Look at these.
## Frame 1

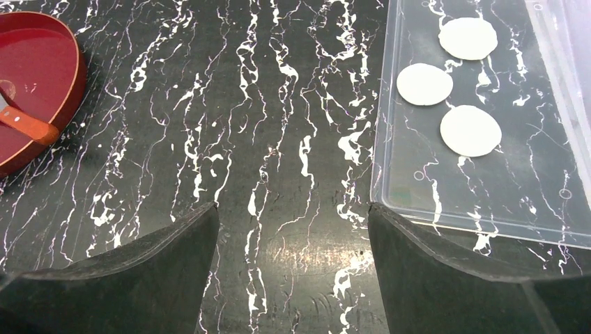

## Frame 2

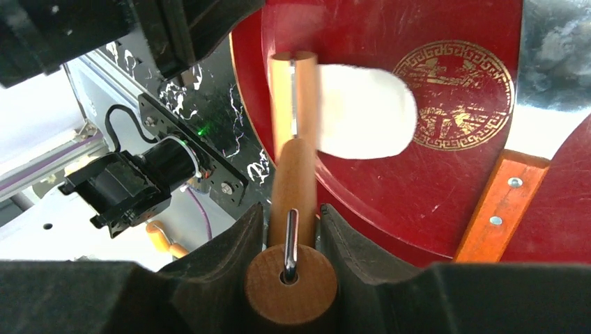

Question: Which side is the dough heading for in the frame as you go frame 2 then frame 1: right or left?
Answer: Right.

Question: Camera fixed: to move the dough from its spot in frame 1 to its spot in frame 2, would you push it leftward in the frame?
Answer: Yes.

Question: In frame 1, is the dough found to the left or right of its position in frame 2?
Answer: Right.

